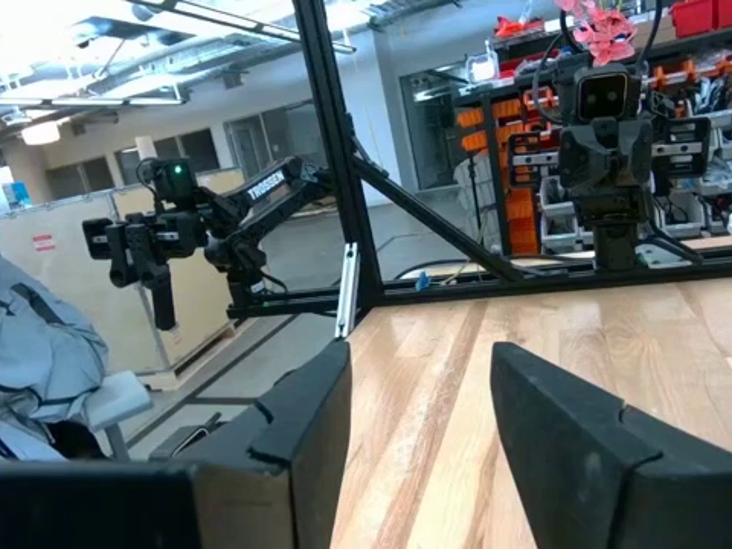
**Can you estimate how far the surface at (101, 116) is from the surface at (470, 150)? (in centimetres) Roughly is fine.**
376 cm

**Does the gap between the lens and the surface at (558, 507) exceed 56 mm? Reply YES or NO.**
YES

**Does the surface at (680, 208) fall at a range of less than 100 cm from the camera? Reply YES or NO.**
NO

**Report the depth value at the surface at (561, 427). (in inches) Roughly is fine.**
3 in

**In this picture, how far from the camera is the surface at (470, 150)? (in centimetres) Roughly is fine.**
272 cm

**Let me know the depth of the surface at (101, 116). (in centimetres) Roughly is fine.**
466 cm

